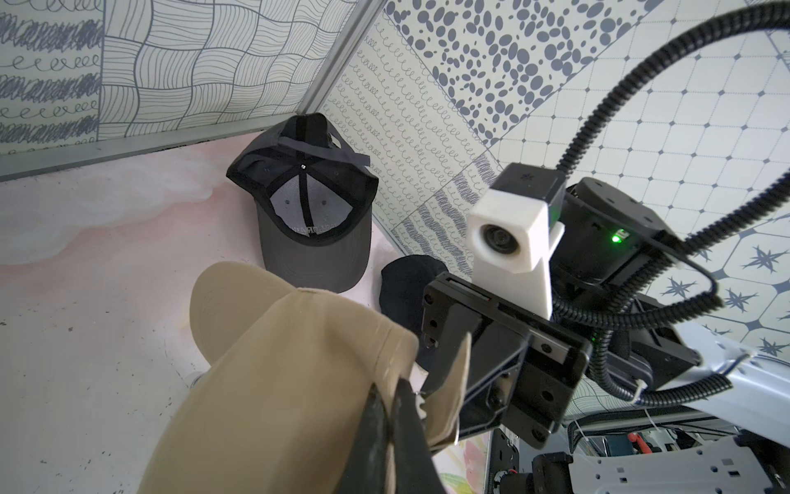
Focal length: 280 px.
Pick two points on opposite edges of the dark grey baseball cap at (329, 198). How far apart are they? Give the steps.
Actual size ≈ 19.5 cm
Opposite edges: (259, 228), (377, 179)
Size in pixels = √((377 - 259)² + (228 - 179)²) = 128 px
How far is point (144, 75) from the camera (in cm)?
32.5
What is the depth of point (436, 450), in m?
0.109
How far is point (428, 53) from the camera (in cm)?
52.7
